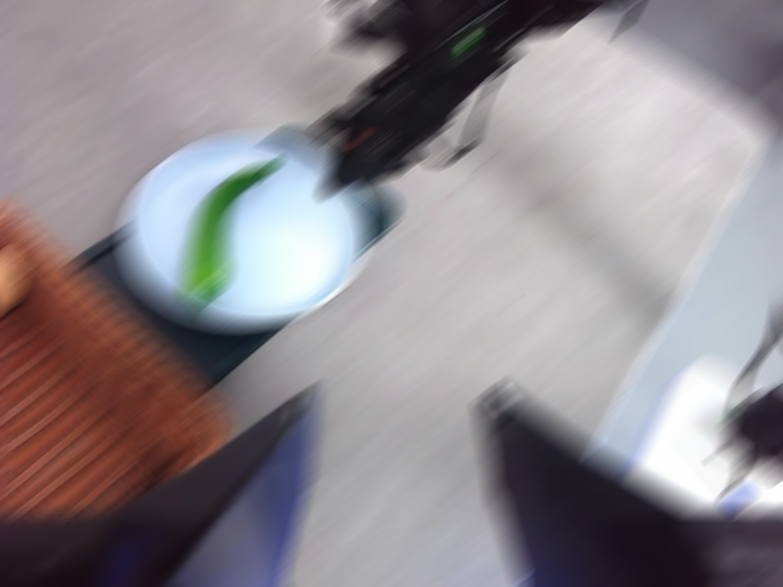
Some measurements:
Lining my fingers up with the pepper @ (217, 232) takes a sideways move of 6.2 in to the left.
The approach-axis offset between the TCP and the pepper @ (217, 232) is 13.9 in.
